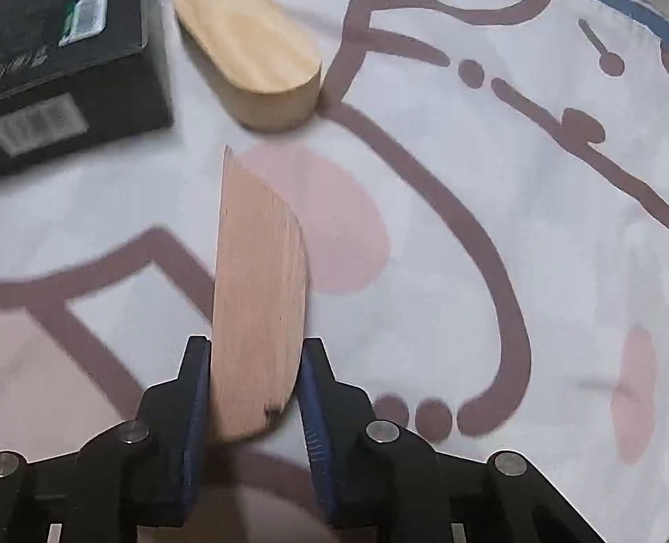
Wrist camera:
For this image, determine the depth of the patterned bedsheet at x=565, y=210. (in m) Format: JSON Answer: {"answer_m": 0.148}
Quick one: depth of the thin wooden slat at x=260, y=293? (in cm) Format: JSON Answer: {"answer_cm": 12.0}
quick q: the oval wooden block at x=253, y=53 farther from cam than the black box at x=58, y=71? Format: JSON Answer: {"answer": true}
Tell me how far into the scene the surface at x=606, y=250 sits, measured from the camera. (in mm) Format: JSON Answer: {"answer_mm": 142}
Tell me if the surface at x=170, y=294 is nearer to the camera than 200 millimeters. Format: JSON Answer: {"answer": true}
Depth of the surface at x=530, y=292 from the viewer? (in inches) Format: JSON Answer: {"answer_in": 5.3}
